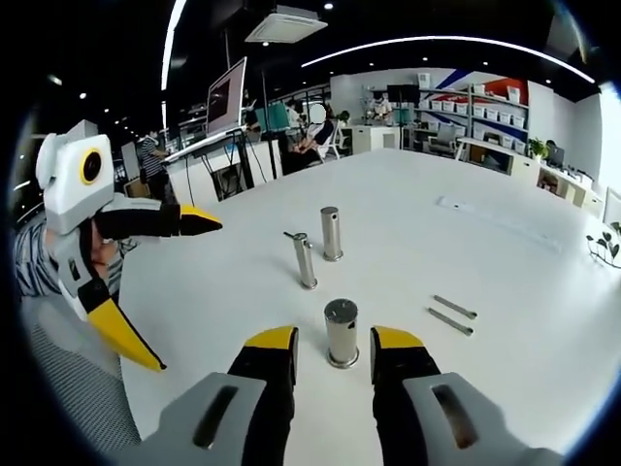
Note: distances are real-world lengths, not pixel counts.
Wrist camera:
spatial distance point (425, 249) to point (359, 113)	570.7 centimeters
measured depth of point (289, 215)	37.2 centimeters
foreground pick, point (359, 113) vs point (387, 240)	point (387, 240)
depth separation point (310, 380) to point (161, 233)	2.1 centimeters
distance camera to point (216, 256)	27.9 centimeters
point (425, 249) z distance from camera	25.1 centimeters
